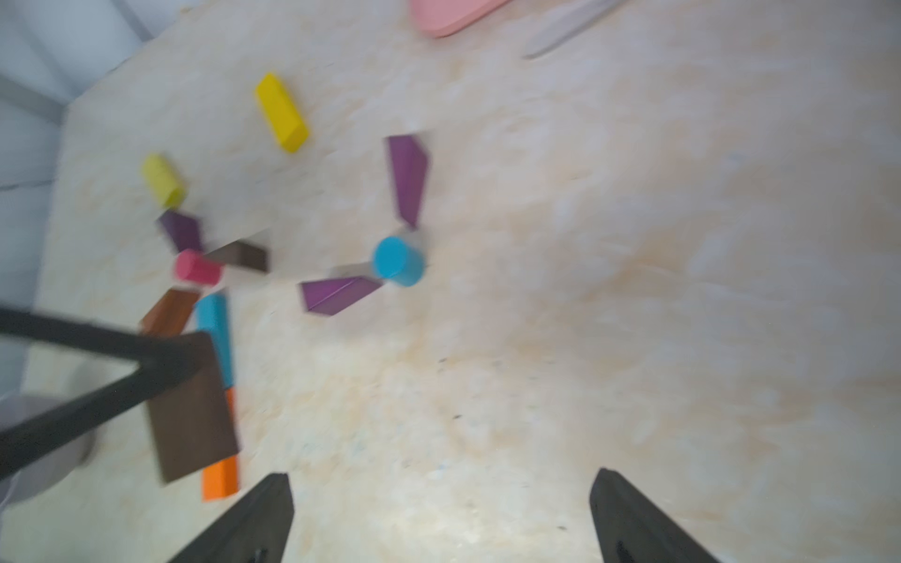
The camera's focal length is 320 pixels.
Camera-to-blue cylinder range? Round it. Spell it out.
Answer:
twenty-one centimetres
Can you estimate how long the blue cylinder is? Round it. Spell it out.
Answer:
four centimetres
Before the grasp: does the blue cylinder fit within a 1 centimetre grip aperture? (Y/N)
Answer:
N
